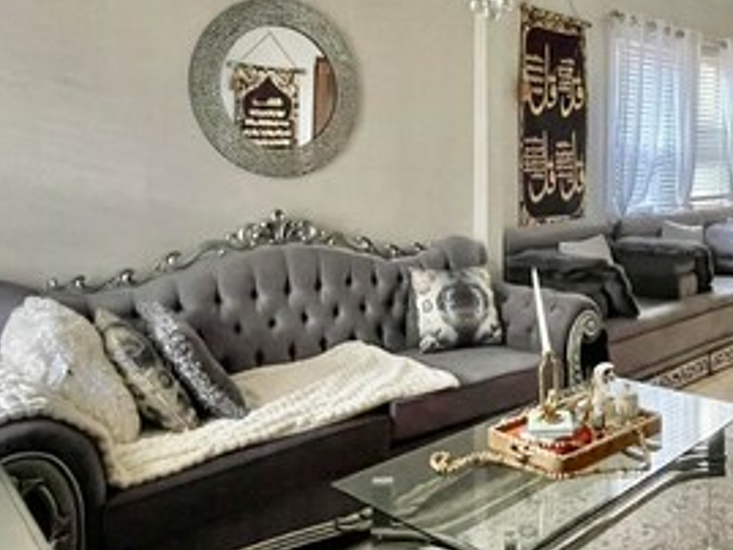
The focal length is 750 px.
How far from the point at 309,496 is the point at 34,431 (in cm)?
86

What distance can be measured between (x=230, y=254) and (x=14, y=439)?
1.32m

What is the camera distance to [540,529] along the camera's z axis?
1.96 metres

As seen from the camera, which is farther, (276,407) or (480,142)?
(480,142)

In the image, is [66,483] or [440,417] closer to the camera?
[66,483]

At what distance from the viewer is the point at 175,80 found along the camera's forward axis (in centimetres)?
319

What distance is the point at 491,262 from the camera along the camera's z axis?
4076 mm

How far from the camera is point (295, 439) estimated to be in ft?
8.52

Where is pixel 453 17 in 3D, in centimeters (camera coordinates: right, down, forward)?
(48, -139, 391)

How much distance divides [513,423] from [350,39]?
205 cm

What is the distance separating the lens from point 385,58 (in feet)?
12.1

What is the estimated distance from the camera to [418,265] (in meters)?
3.70

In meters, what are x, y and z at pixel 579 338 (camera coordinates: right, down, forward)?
(0.93, 0.27, 3.16)

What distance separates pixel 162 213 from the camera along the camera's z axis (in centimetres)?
325

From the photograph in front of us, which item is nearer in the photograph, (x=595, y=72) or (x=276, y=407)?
(x=276, y=407)

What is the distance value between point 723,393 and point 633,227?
1.35m

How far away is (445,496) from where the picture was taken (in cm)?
215

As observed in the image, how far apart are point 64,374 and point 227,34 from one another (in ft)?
5.16

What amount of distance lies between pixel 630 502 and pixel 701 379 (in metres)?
2.43

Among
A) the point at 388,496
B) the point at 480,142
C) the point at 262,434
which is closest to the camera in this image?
the point at 388,496

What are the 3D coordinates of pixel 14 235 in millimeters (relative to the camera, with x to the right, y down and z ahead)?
(-1176, -167, 2979)

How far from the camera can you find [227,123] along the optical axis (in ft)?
10.9

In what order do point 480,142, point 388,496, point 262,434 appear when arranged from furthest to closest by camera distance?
point 480,142
point 262,434
point 388,496
